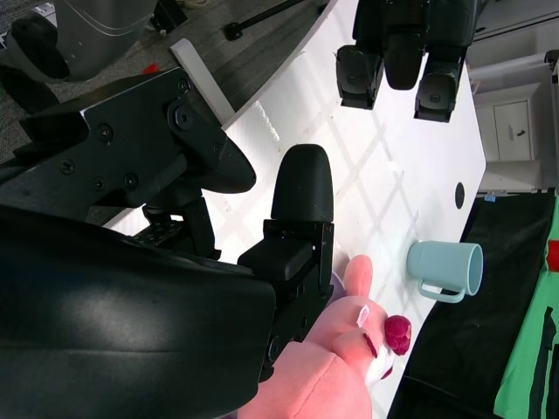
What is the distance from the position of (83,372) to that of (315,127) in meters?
0.38

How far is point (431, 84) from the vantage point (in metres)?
0.25

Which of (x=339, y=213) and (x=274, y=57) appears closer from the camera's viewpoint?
(x=339, y=213)

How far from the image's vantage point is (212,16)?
110.1 centimetres

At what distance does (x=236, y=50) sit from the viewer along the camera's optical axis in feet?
3.85

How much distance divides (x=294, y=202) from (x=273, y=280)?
38 mm

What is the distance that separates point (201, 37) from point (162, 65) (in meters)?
0.18

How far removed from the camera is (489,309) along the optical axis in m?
1.02

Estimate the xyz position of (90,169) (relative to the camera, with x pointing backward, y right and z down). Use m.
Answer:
(-0.068, -0.038, -0.008)

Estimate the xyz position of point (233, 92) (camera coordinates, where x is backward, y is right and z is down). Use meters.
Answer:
(-1.175, -0.165, -0.410)

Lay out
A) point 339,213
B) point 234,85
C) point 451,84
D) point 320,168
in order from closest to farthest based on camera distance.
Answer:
point 320,168
point 451,84
point 339,213
point 234,85

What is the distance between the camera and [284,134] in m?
0.37

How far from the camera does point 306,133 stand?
391mm

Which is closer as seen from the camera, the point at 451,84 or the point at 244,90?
the point at 451,84

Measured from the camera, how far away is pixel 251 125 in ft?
1.08

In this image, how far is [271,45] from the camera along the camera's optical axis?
4.253 feet

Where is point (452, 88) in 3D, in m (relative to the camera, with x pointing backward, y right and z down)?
(-0.246, 0.122, -0.089)

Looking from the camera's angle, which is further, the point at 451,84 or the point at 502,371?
the point at 502,371

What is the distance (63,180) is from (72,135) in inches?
0.43

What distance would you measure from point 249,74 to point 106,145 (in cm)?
124.9

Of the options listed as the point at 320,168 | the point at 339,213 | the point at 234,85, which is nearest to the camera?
the point at 320,168

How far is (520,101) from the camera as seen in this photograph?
159.6cm

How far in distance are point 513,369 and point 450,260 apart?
1.897ft
